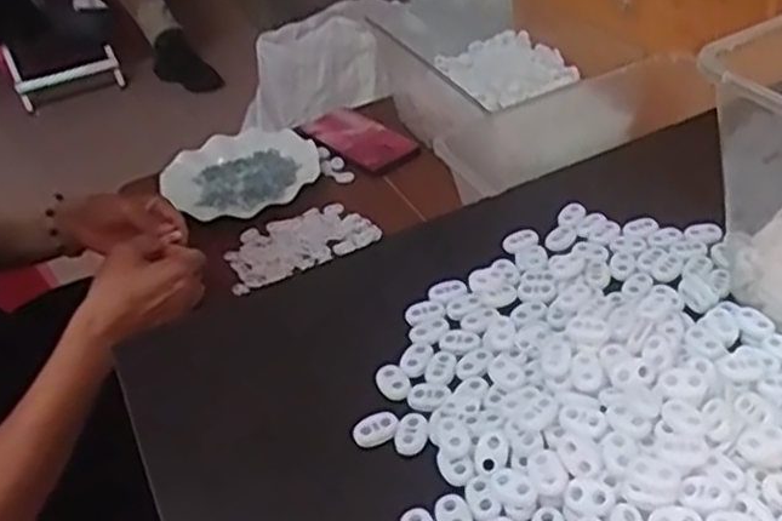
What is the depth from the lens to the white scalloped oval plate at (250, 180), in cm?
99.5
